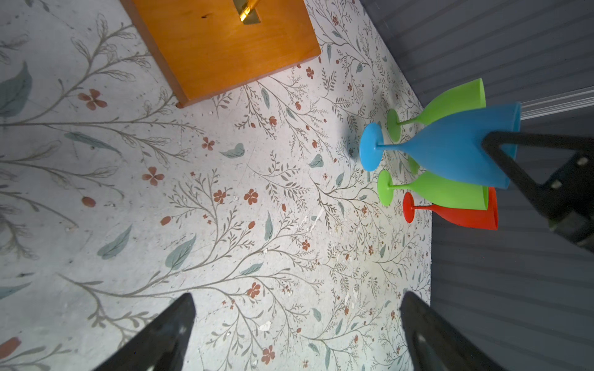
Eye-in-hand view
Between the surface at column 174, row 350 and the surface at column 56, row 32, which is further from where the shot was taken? Reply in plain English. It's the surface at column 56, row 32.
Between the surface at column 239, row 105 and the surface at column 158, row 102, which is further from where the shot was taken? Reply in plain English. It's the surface at column 239, row 105.
Between the surface at column 159, row 184 and the surface at column 287, row 169, which is further from where the shot was taken? Reply in plain English. It's the surface at column 287, row 169.
